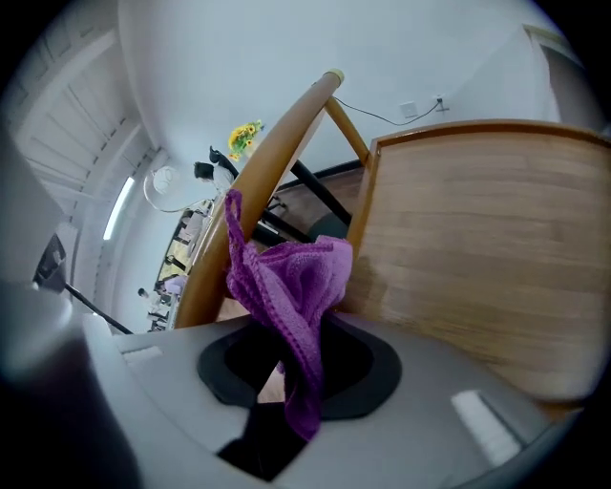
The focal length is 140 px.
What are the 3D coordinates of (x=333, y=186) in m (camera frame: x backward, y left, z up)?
(-1.300, -0.271, 0.491)

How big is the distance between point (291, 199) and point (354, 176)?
94.7 cm

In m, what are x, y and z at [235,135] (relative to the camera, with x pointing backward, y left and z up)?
(-0.523, 0.315, 0.465)

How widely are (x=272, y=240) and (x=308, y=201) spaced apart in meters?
1.090

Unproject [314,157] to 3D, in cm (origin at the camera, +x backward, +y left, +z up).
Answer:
(-125.6, -9.0, 77.7)

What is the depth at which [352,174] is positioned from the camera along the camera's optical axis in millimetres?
1178

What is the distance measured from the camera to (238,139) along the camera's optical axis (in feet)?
1.741

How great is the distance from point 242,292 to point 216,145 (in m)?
2.185

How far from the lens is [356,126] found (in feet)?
2.653

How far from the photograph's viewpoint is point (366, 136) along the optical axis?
849mm

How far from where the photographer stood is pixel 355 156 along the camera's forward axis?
1.050 meters

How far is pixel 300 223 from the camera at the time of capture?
154.8 centimetres

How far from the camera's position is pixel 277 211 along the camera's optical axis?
1.989 metres

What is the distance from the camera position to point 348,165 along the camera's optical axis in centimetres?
116.5

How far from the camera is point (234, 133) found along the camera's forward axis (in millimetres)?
521

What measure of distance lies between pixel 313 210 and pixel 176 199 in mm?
3354
